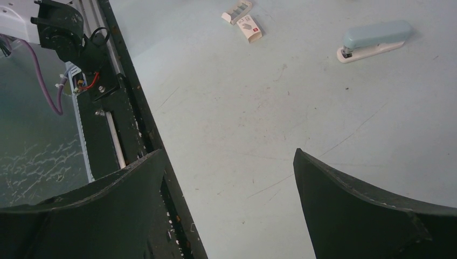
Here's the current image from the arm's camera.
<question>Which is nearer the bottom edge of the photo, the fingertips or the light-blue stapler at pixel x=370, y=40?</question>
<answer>The fingertips</answer>
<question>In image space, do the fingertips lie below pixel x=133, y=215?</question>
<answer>No</answer>
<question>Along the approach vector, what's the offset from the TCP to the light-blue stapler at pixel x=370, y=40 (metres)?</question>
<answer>0.250</answer>
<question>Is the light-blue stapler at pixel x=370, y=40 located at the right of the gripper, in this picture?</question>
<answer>Yes</answer>
